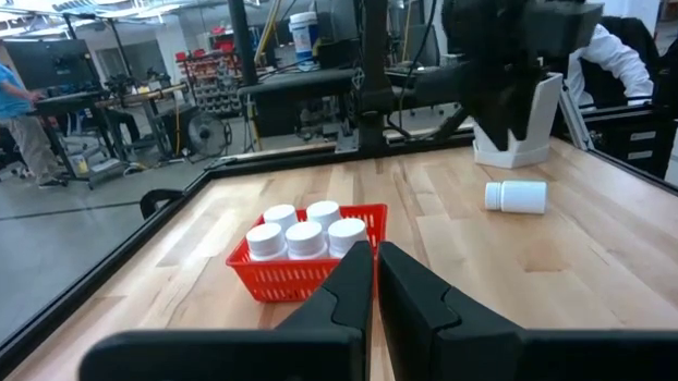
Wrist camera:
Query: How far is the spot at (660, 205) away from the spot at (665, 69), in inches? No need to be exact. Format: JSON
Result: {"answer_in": 18}
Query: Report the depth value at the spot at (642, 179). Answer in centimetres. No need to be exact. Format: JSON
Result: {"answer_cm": 47}
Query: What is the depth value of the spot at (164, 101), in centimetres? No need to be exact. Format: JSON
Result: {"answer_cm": 349}
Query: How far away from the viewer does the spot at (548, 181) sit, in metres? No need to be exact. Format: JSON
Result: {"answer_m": 0.50}
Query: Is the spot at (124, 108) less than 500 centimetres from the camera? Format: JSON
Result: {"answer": true}
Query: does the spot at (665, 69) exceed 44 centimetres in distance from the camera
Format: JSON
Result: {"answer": true}
